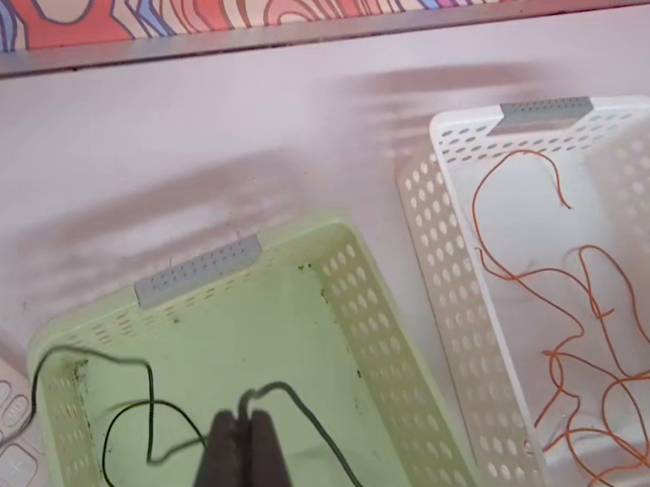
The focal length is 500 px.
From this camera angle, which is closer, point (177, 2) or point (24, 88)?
point (24, 88)

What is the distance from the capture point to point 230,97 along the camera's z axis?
432mm

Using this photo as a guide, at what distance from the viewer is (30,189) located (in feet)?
1.171

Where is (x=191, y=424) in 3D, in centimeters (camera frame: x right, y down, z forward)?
(-9.2, 11.1, 34.4)

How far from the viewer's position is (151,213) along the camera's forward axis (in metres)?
0.380

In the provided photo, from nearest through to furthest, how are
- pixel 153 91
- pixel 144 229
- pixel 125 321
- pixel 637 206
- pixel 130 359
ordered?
pixel 125 321 < pixel 130 359 < pixel 144 229 < pixel 153 91 < pixel 637 206

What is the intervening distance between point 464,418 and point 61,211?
1.082 feet

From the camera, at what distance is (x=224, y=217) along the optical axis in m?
0.397

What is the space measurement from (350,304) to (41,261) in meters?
0.227

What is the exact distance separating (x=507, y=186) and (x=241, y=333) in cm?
26.5

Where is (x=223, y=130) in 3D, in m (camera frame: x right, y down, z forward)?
(-0.090, -0.093, 0.420)

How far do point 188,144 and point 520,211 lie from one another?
29.2cm

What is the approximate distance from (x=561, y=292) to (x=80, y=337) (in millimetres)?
377

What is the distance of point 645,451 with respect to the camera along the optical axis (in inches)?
17.41

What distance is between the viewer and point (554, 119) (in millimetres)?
428

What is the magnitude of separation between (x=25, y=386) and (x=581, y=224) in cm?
45.9

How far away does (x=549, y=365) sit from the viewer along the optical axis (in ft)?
1.440

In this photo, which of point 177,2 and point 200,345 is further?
point 177,2

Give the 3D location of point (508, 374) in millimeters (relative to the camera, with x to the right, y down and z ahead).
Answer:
(105, 69, 339)

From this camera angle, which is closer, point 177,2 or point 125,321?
point 125,321

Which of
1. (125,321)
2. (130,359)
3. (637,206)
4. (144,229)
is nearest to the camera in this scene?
(125,321)

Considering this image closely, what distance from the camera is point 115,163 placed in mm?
383

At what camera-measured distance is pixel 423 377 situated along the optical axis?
32.3cm
